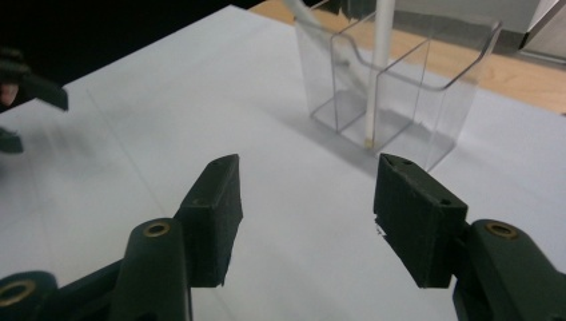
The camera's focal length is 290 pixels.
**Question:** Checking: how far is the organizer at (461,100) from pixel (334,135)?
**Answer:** about 4.3 inches

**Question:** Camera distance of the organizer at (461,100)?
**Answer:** about 7.5 inches

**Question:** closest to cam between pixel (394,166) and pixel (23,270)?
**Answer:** pixel (394,166)

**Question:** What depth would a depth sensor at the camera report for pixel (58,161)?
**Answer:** about 12.8 inches

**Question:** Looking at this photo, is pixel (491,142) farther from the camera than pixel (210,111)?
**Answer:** no

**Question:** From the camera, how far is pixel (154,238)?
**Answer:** about 2.5 inches

